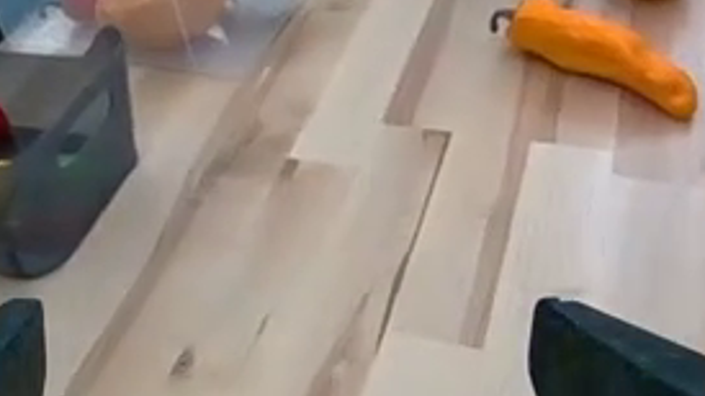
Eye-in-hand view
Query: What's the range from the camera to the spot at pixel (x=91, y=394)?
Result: ~36.9 cm
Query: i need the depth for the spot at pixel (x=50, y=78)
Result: ~49.2 cm
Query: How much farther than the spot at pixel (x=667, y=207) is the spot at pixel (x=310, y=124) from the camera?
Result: ~6.9 cm
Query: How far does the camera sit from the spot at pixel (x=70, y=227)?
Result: ~43.1 cm
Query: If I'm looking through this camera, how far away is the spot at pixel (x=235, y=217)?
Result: ~45.7 cm
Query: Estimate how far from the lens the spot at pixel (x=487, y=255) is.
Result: ~42.8 cm
